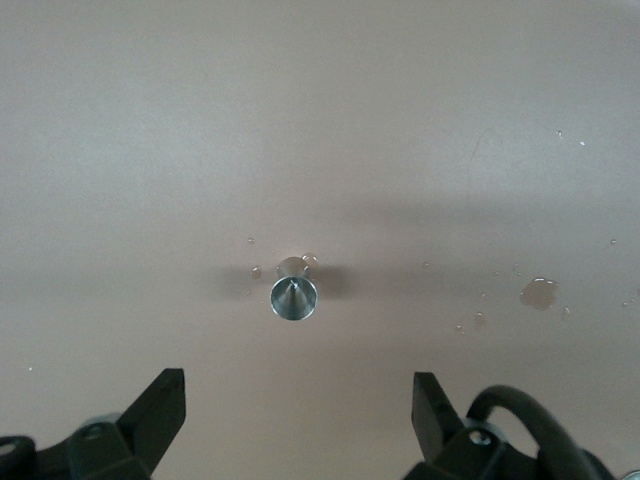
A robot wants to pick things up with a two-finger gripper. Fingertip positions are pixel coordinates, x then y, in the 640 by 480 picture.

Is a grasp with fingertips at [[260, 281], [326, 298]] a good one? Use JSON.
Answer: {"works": true}

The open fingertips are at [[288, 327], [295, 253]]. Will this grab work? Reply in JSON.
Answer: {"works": true}

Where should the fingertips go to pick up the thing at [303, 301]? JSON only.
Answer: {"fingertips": [[262, 292], [324, 290]]}

